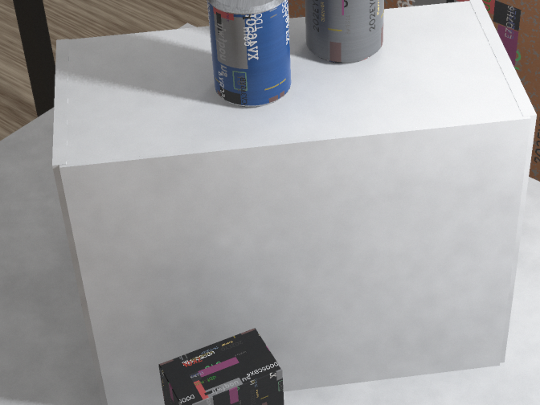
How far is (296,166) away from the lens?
3.630 feet

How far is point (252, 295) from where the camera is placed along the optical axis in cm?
121.0

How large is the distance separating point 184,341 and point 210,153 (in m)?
0.247

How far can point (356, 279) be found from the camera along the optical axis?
3.976 ft

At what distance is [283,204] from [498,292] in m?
0.271

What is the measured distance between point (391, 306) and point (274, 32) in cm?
33.2

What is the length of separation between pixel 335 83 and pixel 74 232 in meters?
0.287

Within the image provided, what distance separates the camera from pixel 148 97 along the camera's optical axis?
1151mm

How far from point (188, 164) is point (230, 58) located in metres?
0.105

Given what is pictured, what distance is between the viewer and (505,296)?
1.255 m

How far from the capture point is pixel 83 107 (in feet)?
3.750

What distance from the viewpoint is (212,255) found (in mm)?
1167

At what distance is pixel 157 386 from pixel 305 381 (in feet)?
0.531

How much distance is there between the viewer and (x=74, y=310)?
4.660ft

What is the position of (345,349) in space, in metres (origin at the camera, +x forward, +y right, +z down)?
(1.280, 0.082, 0.158)

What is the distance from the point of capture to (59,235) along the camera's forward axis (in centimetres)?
152.1

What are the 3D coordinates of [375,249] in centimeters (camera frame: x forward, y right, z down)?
(118.8, 10.5, 4.7)

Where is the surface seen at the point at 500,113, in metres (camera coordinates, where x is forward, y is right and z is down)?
(1.109, 0.215, -0.083)
